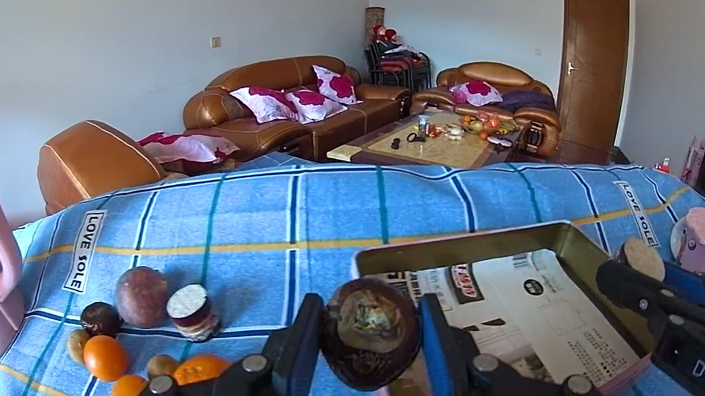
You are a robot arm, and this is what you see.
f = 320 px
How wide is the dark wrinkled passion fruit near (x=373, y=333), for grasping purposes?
1.5 inches.
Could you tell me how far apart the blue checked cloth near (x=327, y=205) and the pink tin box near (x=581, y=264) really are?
9.4 inches.
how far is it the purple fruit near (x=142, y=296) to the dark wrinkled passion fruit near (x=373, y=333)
7.5 inches.
